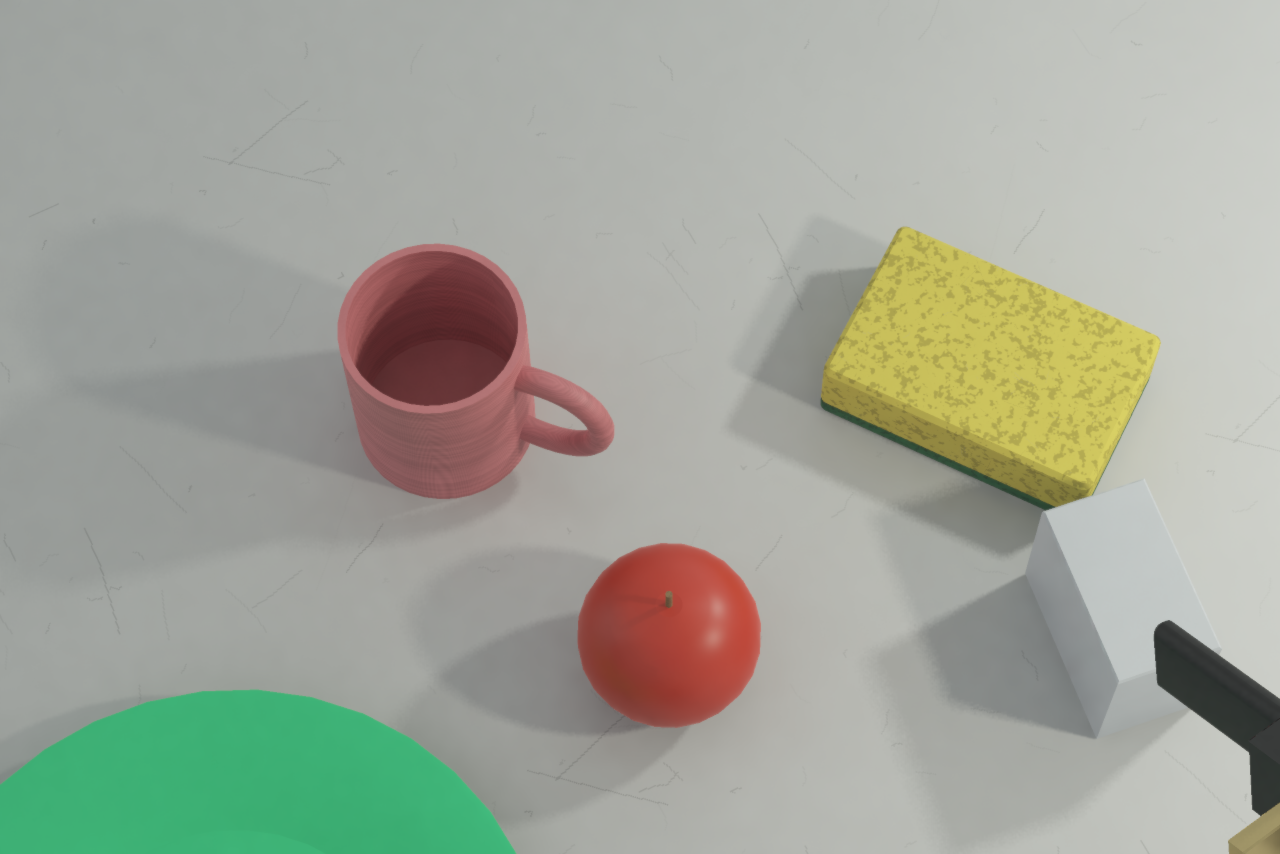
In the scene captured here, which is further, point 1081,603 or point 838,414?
point 838,414

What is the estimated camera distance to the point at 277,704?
1.119 metres

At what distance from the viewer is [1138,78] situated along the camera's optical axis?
1.245 metres

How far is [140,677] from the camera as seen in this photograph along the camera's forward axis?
1142 mm

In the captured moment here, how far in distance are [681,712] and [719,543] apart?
0.298ft

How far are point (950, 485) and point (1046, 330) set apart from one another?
0.228ft

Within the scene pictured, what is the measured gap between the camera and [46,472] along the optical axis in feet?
3.862

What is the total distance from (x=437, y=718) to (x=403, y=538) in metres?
0.074

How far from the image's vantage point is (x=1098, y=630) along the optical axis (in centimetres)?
108.1

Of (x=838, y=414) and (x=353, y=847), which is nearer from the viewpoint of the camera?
(x=353, y=847)

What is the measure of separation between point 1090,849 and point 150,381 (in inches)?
15.83

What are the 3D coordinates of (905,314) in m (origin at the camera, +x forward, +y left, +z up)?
(1.164, -0.101, 0.043)

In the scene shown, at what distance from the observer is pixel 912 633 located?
3.760ft

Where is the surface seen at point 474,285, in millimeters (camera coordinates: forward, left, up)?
(1145, 62, 53)

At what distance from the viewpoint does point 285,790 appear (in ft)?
3.653

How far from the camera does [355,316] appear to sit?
3.708ft

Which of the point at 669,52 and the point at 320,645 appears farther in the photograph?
the point at 669,52
